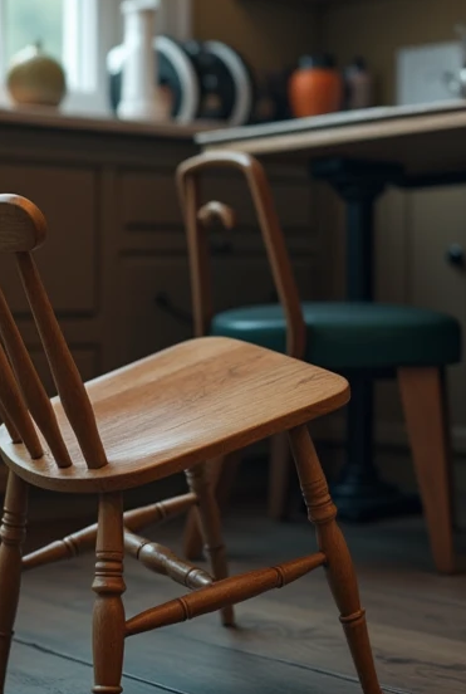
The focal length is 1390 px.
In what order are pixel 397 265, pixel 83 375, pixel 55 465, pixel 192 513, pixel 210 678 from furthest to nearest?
pixel 397 265 > pixel 83 375 > pixel 192 513 > pixel 210 678 > pixel 55 465

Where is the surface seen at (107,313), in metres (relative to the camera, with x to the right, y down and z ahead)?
(-0.28, -0.07, 3.06)

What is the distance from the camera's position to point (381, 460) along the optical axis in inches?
143

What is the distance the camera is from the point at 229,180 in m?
3.31

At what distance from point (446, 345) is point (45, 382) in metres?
0.87

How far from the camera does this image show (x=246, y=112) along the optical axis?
3.52m

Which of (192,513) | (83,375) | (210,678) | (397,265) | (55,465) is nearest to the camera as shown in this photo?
(55,465)

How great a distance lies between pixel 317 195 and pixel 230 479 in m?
1.17

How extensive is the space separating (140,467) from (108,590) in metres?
0.13

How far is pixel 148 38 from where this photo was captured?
335cm

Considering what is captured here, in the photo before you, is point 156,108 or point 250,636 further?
point 156,108

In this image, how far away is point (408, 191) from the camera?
354 centimetres

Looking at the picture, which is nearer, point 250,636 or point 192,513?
point 250,636

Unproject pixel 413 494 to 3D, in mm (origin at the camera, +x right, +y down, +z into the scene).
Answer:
(411, 335, 3187)

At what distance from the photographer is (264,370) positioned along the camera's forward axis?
66.3 inches

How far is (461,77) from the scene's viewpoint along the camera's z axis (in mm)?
3373

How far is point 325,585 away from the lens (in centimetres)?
238

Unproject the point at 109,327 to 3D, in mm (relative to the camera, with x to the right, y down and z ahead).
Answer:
(-272, -43, 3067)

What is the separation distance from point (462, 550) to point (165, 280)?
3.12ft

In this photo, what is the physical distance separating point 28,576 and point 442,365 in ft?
2.71

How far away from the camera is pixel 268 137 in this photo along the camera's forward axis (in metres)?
2.76

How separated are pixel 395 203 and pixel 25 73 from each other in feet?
3.40

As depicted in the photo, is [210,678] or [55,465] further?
[210,678]
